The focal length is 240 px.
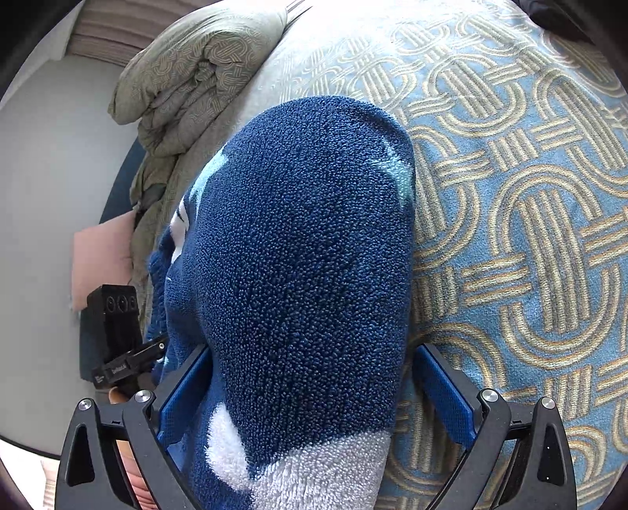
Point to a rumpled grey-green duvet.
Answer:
(188, 71)

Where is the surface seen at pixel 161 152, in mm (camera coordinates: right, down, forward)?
(-620, -493, 736)

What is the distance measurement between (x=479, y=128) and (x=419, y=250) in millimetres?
85

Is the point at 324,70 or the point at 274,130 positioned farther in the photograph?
the point at 324,70

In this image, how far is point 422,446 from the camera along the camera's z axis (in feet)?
0.286

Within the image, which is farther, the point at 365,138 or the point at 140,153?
the point at 140,153

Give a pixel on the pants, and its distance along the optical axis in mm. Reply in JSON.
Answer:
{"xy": [298, 255], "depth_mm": 66}

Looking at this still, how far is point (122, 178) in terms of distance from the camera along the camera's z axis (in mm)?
952

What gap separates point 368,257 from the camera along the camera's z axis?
0.223 ft

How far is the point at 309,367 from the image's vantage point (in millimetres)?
60

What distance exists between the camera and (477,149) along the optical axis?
0.318 feet

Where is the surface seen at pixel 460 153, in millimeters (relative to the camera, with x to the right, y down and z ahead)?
(81, -68, 105)

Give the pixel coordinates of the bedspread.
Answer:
(530, 196)

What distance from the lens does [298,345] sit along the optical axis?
0.062 m

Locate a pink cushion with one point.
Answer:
(102, 255)

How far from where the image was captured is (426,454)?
0.085 m

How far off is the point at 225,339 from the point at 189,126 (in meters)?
0.823

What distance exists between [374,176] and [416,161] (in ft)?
0.246

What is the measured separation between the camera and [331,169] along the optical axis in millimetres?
71

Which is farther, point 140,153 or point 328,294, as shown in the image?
point 140,153

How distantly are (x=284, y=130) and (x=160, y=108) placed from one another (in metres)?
0.845
